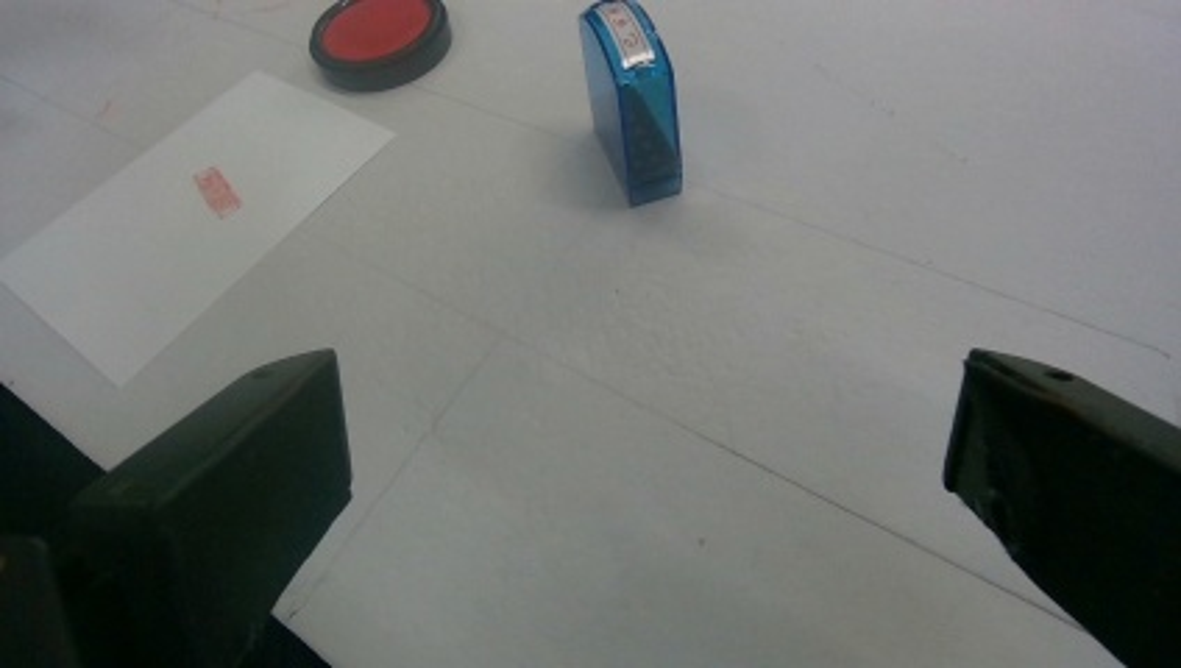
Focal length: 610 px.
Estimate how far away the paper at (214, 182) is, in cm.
26.0
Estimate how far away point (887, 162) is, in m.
0.231
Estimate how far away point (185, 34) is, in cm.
33.3
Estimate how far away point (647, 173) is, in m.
0.223
